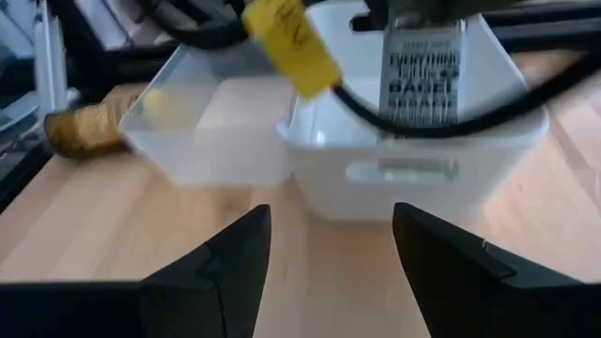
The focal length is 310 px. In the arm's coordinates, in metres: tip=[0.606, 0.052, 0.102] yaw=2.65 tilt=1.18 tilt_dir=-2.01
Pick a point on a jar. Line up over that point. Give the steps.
Jar: at (422, 76)
Spot straight below the gripper: (338, 321)
Gap right in the picture ≈ 0.055 m
Gap up in the picture ≈ 0.083 m
Picture right, in the arm's axes = (cos(yaw), sin(yaw)) = (cos(2.65), sin(2.65)) = (-0.882, 0.472)
Picture up, in the arm's axes = (-sin(yaw), cos(yaw)) = (-0.472, -0.882)
Move = gap right * picture right + gap up * picture up = 0.055 * (-0.882, 0.472) + 0.083 * (-0.472, -0.882) = (-0.088, -0.047) m
New position = tip + move = (0.606, 0.052) + (-0.088, -0.047) = (0.518, 0.005) m
Length of the move = sqrt((-0.088)^2 + (-0.047)^2) = 0.100 m
Lined up before moving (within 0.02 m)? 0.100 >= 0.02, so no
